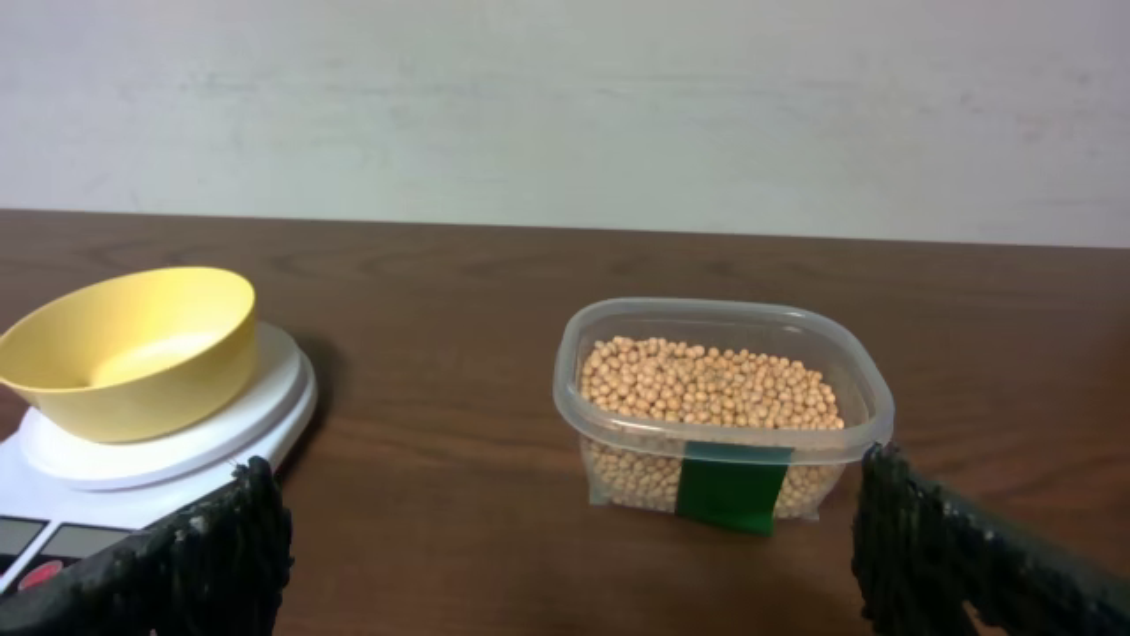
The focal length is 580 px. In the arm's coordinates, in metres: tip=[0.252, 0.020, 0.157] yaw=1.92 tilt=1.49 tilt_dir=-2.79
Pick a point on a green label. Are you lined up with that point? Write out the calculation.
Green label: at (728, 488)
Spot straight below the gripper: below the image
Gap right in the image ≈ 0.076 m
Gap up in the image ≈ 0.131 m
Image right, in the arm's axes = (cos(yaw), sin(yaw)) = (cos(1.92), sin(1.92)) = (-0.342, 0.940)
Image up, in the arm's axes = (-sin(yaw), cos(yaw)) = (-0.940, -0.342)
Move = gap right × image right + gap up × image up = 0.076 × (-0.342, 0.940) + 0.131 × (-0.940, -0.342) = (-0.149, 0.027) m
New position = tip + move = (0.252, 0.020) + (-0.149, 0.027) = (0.103, 0.047) m
Distance to move = √((-0.149)² + 0.027²) = 0.151 m
Lined up (within 0.02 m)? 0.151 ≥ 0.02, so no
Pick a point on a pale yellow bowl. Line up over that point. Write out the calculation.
Pale yellow bowl: at (128, 359)
Spot straight below the gripper: below the image
Gap right in the image ≈ -0.259 m
Gap up in the image ≈ 0.211 m
Image right, in the arm's axes = (cos(yaw), sin(yaw)) = (cos(1.92), sin(1.92)) = (-0.342, 0.940)
Image up, in the arm's axes = (-sin(yaw), cos(yaw)) = (-0.940, -0.342)
Move = gap right × image right + gap up × image up = -0.259 × (-0.342, 0.940) + 0.211 × (-0.940, -0.342) = (-0.110, -0.316) m
New position = tip + move = (0.252, 0.020) + (-0.110, -0.316) = (0.142, -0.296) m
Distance to move = √((-0.110)² + (-0.316)²) = 0.335 m
Lined up before moving (within 0.02 m)? 0.335 ≥ 0.02, so no
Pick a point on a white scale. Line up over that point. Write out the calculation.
White scale: at (89, 492)
Spot straight below the gripper: below the image
Gap right in the image ≈ -0.240 m
Gap up in the image ≈ 0.138 m
Image right, in the arm's axes = (cos(yaw), sin(yaw)) = (cos(1.92), sin(1.92)) = (-0.342, 0.940)
Image up, in the arm's axes = (-sin(yaw), cos(yaw)) = (-0.940, -0.342)
Move = gap right × image right + gap up × image up = -0.240 × (-0.342, 0.940) + 0.138 × (-0.940, -0.342) = (-0.048, -0.273) m
New position = tip + move = (0.252, 0.020) + (-0.048, -0.273) = (0.204, -0.253) m
Distance to move = √((-0.048)² + (-0.273)²) = 0.277 m
Lined up before moving (within 0.02 m)? 0.277 ≥ 0.02, so no
